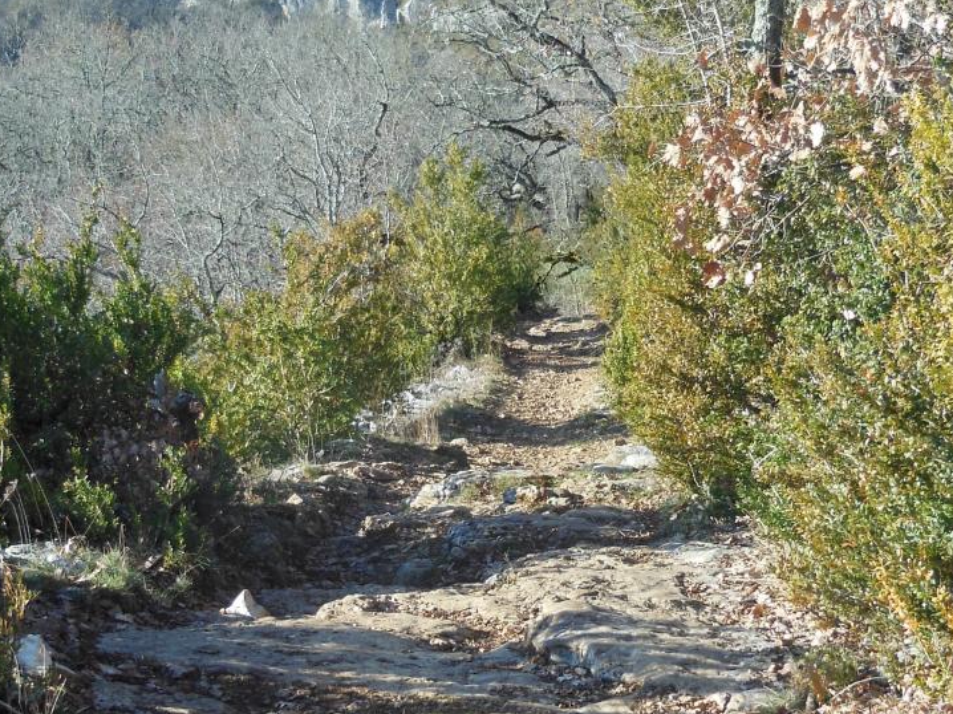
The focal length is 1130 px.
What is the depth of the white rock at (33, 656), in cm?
518.4
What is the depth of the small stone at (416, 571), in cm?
928.9
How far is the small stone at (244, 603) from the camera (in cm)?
760.9
